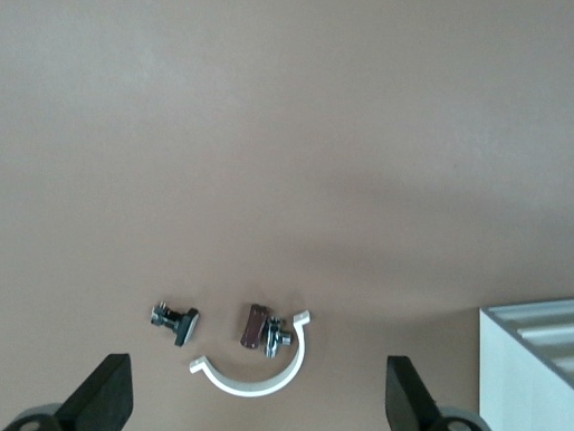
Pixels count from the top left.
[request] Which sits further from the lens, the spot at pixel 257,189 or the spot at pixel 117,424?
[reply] spot at pixel 257,189
